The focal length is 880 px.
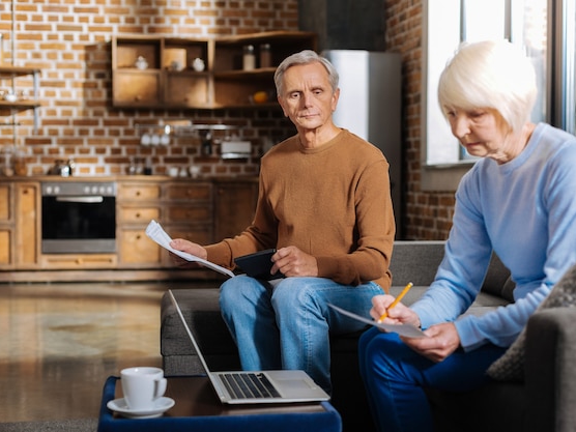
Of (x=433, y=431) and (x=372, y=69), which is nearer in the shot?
(x=433, y=431)

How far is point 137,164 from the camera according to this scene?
807 centimetres

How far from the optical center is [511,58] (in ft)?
5.99

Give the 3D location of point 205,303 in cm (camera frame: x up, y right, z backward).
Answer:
(-30, -29, -306)

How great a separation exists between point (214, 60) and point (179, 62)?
353 mm

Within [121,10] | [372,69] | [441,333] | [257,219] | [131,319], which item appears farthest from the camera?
[121,10]

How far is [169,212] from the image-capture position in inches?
296

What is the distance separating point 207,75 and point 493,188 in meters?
6.07

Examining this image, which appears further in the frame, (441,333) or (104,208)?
(104,208)

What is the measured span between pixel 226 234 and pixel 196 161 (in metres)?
0.94

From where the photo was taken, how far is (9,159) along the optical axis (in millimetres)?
7810

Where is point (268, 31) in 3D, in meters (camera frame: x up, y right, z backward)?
(1.72, -0.18, -8.23)

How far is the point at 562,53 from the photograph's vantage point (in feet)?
14.5

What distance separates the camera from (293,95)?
281 centimetres

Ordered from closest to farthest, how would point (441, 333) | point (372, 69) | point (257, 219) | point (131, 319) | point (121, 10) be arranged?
point (441, 333) → point (257, 219) → point (131, 319) → point (372, 69) → point (121, 10)

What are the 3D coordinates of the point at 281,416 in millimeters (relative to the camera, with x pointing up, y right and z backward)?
(-377, -13, -1660)

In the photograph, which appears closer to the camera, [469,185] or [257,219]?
[469,185]

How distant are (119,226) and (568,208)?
5991 millimetres

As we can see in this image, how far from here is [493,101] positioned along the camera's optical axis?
1.82 m

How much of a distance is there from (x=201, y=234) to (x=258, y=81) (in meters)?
1.54

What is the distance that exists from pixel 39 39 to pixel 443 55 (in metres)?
3.76

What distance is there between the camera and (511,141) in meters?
1.91

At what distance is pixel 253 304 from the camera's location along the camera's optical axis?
2.67 meters
